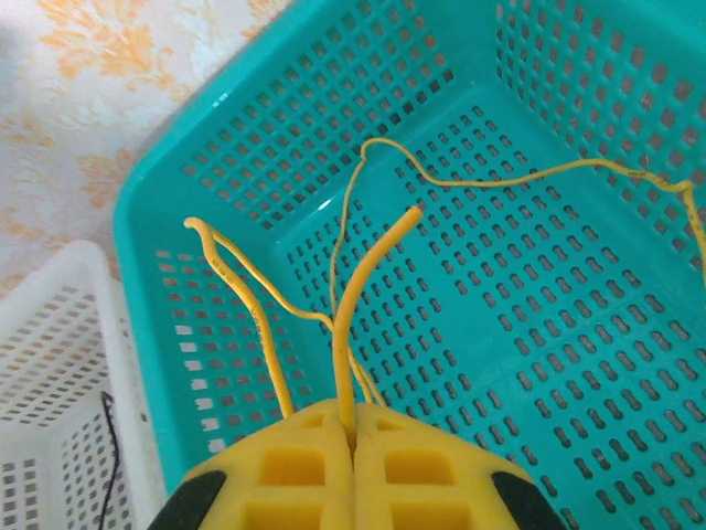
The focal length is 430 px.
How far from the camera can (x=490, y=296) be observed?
9.54 inches

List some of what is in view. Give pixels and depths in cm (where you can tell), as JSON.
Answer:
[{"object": "yellow cable", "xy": [344, 320]}, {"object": "teal basket", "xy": [332, 112], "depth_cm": 26.6}]

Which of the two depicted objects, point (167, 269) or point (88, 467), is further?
point (88, 467)

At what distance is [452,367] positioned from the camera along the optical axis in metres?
0.239

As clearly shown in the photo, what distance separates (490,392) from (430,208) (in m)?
0.114

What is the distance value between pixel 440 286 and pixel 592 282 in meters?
0.080

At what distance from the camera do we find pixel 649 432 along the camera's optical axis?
0.630 feet

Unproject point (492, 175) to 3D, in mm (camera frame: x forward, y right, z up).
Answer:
(262, 82, 53)

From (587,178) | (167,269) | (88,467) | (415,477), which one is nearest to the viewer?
(415,477)

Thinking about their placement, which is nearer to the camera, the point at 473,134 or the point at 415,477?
the point at 415,477

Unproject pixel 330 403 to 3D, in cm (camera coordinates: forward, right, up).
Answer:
(8.8, -0.6, -2.9)

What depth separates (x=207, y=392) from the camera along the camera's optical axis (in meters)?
0.211

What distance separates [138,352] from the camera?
212mm

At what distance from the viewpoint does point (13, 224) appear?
0.897 ft

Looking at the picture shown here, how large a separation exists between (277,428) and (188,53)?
224mm

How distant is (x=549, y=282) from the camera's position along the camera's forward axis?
0.746 feet

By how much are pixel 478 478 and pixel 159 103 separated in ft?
0.851

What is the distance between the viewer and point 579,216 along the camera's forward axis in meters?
0.229
